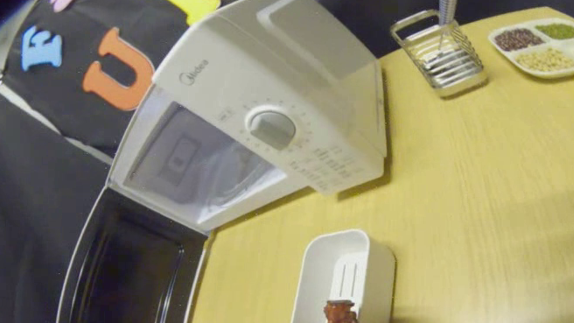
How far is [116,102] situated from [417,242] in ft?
3.327

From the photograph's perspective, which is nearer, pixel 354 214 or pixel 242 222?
pixel 354 214

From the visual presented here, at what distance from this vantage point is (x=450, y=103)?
303 mm

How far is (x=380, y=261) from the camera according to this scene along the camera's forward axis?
19.3cm

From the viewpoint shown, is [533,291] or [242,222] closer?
[533,291]

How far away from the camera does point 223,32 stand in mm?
188

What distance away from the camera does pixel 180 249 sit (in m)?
0.483

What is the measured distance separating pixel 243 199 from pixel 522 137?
15.68 inches

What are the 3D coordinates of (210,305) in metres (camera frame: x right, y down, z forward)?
(-0.140, 0.262, 0.396)

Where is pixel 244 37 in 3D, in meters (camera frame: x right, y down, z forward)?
(-0.035, -0.109, 0.191)

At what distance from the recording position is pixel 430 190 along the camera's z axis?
0.249 metres

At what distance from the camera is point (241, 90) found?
0.222 m

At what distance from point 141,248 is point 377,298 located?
42.9cm

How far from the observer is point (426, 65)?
317 millimetres

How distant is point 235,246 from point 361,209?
25.5 centimetres

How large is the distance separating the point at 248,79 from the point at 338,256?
19.7 cm

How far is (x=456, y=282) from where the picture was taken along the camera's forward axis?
0.550ft

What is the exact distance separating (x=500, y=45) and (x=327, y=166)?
1.089 feet

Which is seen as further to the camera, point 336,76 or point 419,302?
point 336,76

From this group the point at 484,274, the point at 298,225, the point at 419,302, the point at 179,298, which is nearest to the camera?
the point at 484,274

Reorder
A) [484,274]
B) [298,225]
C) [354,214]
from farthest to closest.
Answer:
[298,225] → [354,214] → [484,274]

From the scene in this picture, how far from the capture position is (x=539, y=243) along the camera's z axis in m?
0.134

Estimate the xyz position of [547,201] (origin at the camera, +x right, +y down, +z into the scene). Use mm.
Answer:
(203, 20, 147)
